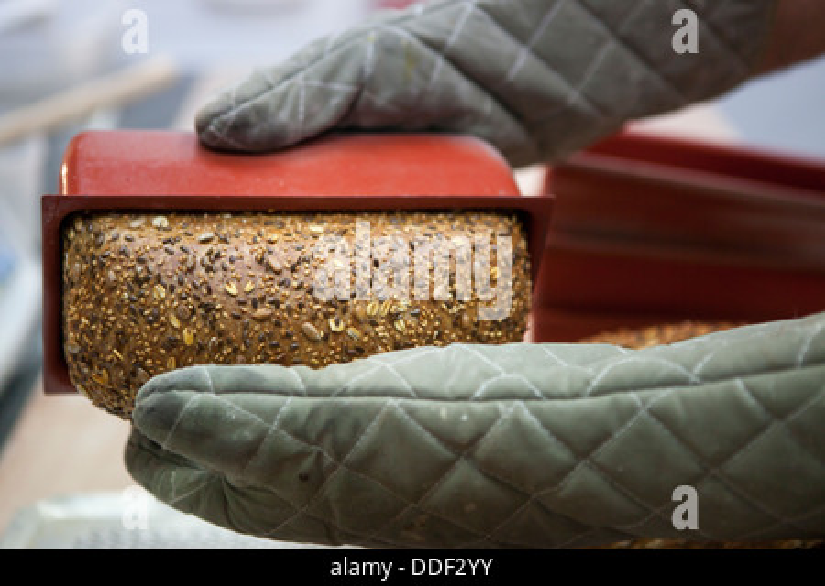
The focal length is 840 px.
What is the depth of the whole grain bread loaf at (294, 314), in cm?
61.2
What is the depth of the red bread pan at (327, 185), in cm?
65.1
